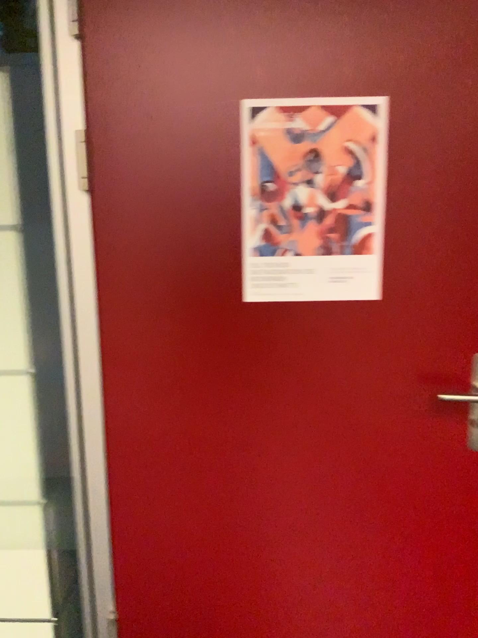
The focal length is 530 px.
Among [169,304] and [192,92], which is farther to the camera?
[169,304]

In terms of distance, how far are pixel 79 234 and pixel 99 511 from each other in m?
0.65

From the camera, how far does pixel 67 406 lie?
122 centimetres

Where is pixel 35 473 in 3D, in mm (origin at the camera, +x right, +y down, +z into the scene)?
(-532, 422, 1393)

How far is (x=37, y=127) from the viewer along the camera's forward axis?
101 inches

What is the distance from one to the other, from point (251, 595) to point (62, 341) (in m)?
0.77

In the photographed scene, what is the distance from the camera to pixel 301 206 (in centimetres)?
113

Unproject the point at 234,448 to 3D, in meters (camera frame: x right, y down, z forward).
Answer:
(-0.01, 0.32, 1.25)

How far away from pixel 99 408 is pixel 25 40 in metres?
1.02

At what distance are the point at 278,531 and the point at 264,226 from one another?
72cm

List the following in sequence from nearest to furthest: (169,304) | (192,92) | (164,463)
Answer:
(192,92) → (169,304) → (164,463)

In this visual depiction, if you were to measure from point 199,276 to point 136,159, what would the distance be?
0.28 meters

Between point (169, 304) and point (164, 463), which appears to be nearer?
point (169, 304)

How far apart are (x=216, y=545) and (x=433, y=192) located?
0.96 metres

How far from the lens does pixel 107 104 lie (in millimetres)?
1100

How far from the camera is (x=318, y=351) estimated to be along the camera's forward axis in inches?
46.8

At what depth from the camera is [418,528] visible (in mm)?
1284

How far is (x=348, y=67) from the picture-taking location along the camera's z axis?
43.0 inches

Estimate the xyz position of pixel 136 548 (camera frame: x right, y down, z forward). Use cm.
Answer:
(-24, 57, 129)

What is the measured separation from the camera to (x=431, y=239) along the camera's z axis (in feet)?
3.75

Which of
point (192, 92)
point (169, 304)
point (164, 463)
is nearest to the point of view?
point (192, 92)

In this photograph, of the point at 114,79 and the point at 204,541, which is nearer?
the point at 114,79

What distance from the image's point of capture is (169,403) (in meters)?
1.22
